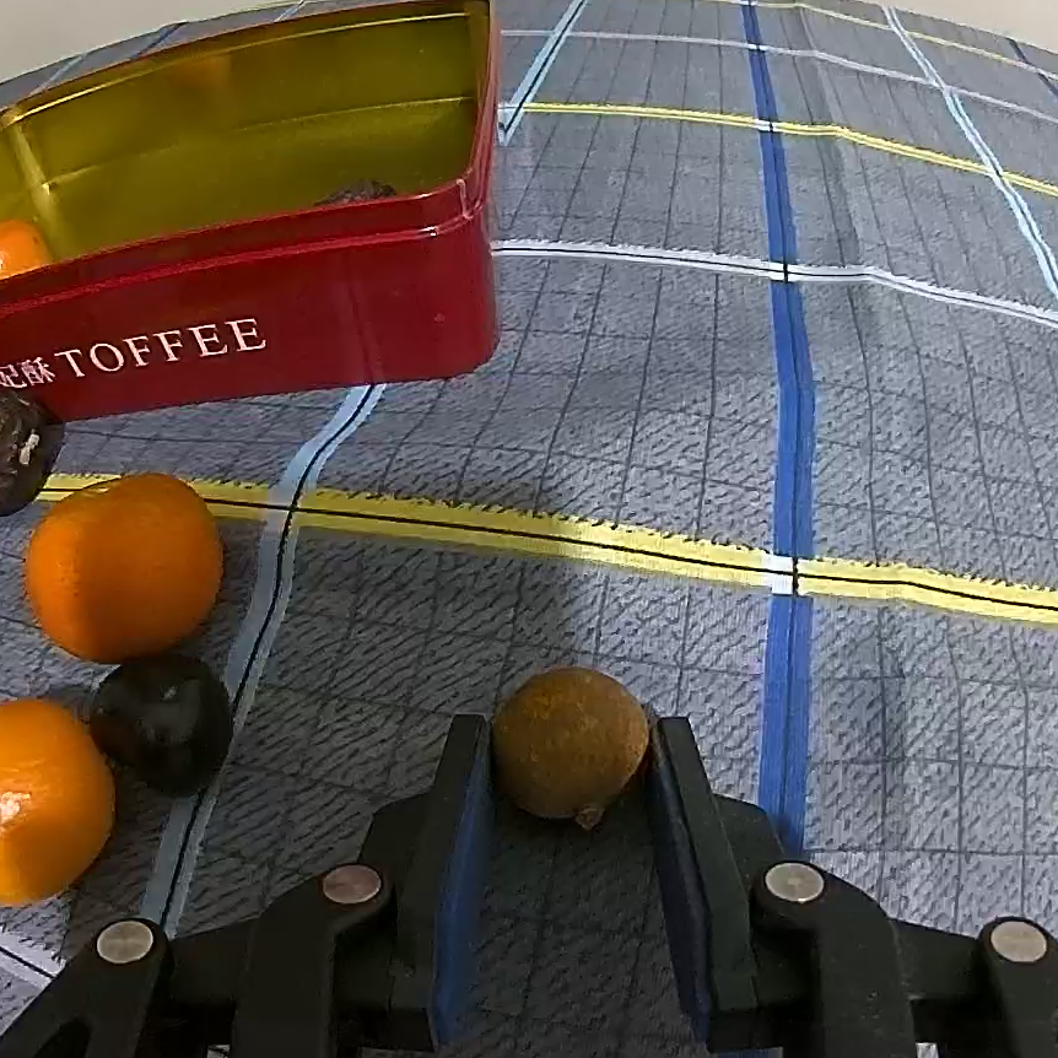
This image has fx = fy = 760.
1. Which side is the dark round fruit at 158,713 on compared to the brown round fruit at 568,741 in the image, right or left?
Left.
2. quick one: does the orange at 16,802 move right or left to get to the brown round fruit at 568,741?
Right.
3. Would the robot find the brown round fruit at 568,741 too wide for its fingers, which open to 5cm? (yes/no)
No.
